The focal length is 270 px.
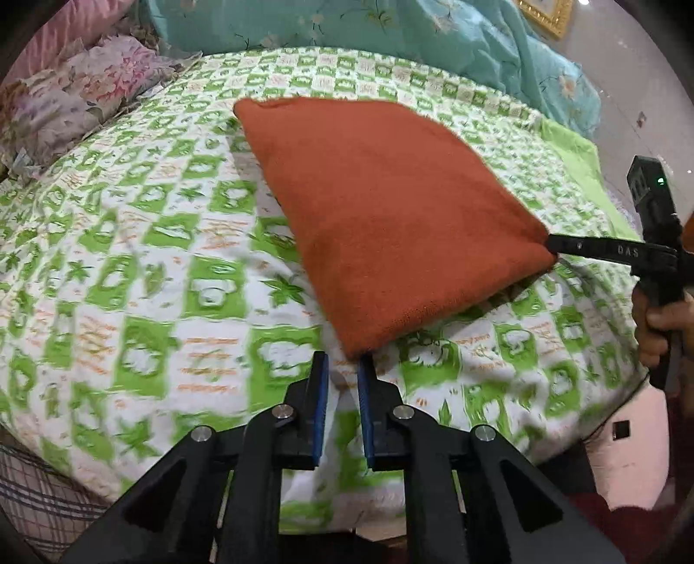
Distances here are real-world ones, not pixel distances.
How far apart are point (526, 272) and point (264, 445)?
20.6cm

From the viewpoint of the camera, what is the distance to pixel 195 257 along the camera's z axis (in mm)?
155

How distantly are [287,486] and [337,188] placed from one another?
0.165 meters

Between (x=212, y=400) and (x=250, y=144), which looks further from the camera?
(x=250, y=144)

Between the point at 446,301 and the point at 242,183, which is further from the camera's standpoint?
the point at 242,183

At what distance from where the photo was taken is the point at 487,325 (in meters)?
0.162

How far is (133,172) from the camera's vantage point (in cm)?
20.0

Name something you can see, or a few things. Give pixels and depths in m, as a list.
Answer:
- orange cloth [391,217]: 0.149 m

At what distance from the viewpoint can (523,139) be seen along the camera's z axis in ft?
1.468

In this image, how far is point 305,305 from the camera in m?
0.154

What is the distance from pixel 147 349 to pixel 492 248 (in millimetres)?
224

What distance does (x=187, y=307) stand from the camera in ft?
0.443

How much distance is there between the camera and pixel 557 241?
0.614 feet

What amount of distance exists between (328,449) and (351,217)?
121mm

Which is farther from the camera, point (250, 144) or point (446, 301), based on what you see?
point (250, 144)

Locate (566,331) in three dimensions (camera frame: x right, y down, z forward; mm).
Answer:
(189, 33, 166)

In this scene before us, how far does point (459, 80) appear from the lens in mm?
440

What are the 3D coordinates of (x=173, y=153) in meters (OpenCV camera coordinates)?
(-0.185, -0.152, 0.224)
